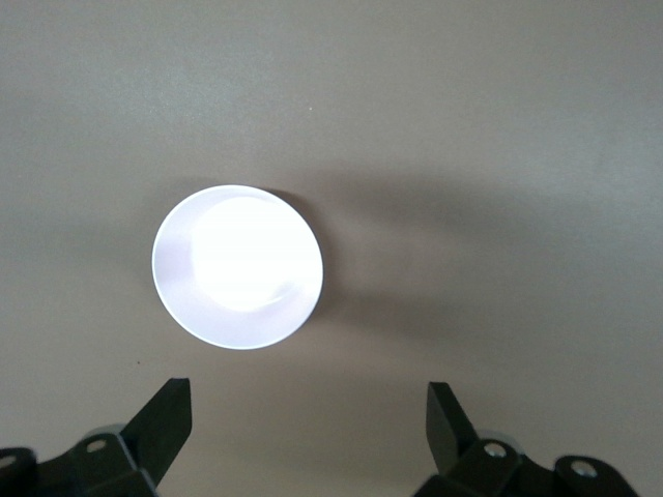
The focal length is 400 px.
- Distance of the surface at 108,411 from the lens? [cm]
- About 36.2cm.
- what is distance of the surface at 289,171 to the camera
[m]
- 0.310m, roughly.
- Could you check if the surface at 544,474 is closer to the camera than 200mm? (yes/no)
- yes
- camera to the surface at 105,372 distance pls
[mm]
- 352mm or so.
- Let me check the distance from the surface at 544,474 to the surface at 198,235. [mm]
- Just about 276mm.
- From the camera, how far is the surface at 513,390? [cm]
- The depth is 35.5cm.
